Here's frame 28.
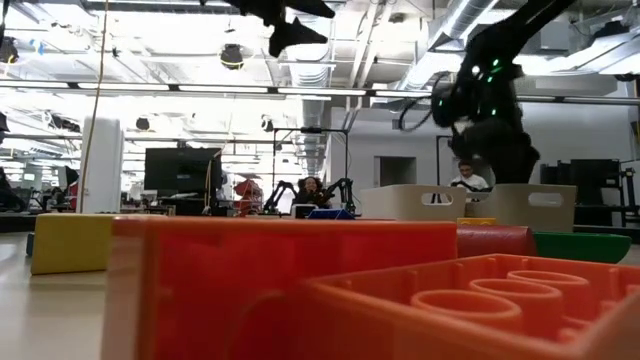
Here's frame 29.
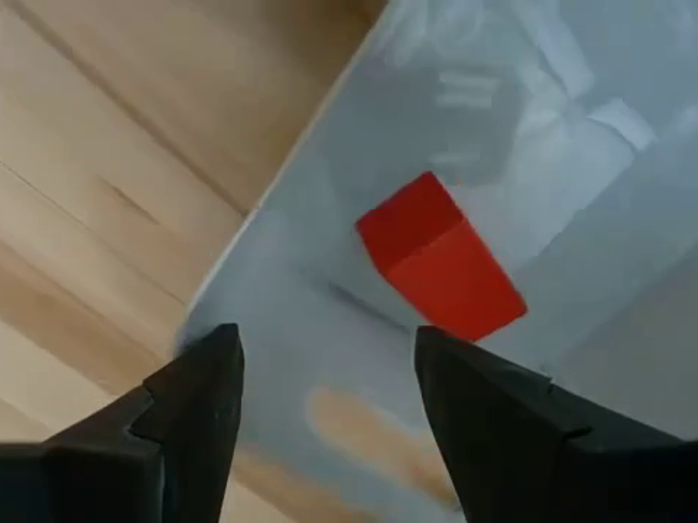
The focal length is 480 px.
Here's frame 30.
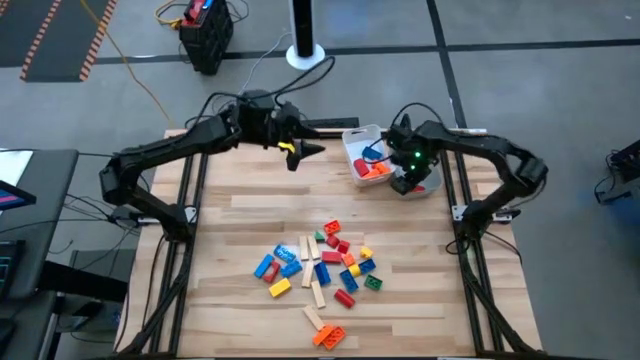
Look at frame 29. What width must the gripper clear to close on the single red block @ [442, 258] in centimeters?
~2.7 centimetres

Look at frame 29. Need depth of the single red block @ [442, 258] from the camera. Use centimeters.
~13.6 centimetres

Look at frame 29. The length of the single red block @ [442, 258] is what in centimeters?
~5.3 centimetres

